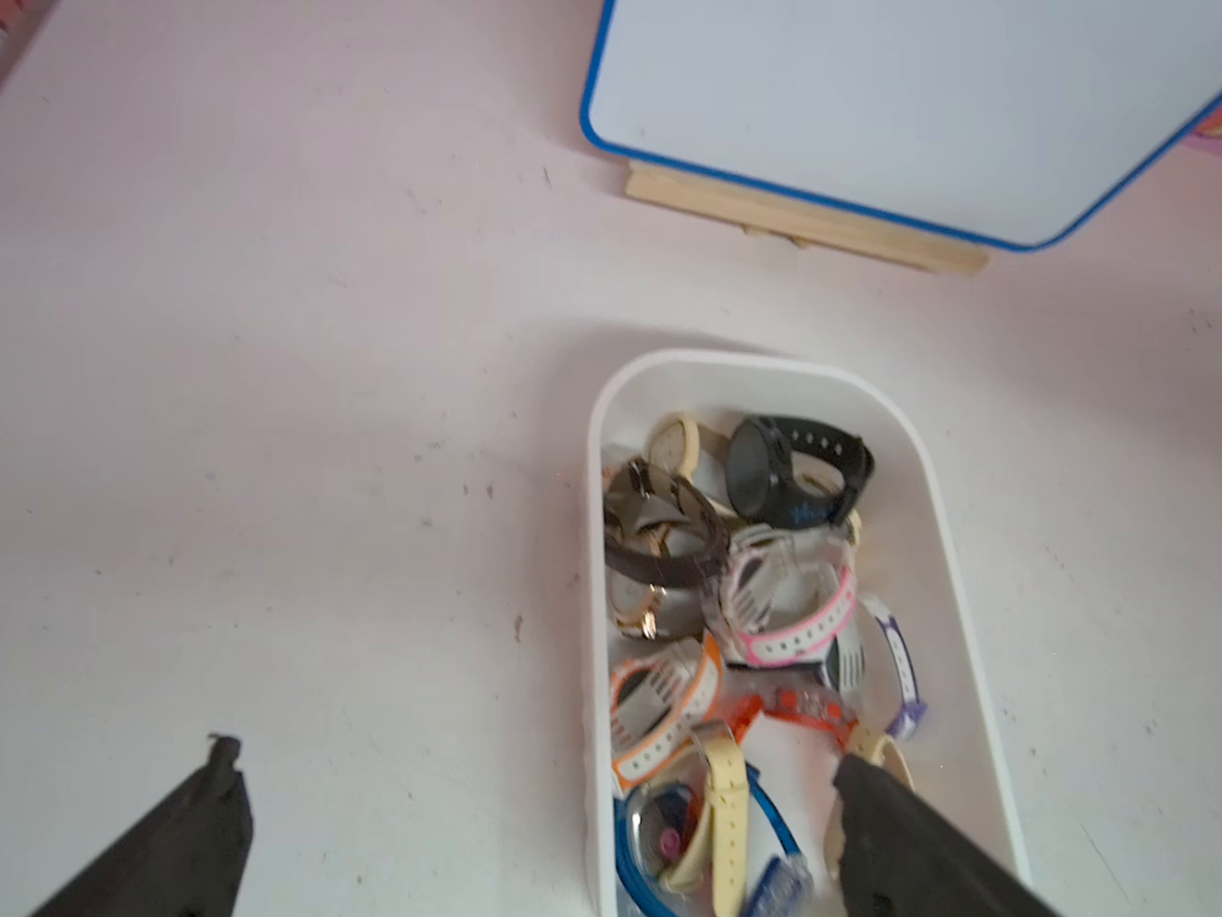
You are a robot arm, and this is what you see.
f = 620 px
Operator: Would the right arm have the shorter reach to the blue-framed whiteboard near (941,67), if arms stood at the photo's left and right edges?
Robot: Yes
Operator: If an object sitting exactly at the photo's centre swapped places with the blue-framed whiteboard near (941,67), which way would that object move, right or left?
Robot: Right
